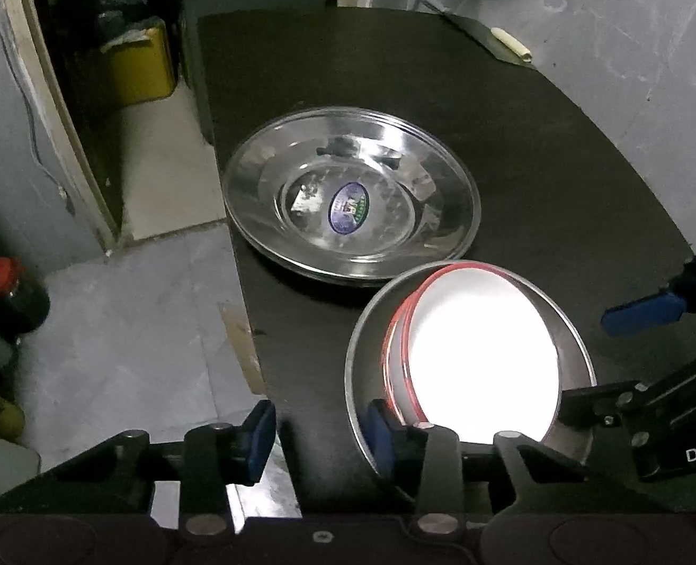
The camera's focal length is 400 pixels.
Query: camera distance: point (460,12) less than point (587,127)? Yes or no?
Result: no
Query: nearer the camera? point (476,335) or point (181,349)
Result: point (476,335)
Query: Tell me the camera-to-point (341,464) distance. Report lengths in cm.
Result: about 17.9 centimetres
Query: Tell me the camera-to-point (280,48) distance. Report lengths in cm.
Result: about 40.5 centimetres
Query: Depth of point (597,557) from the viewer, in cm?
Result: about 4.0 centimetres
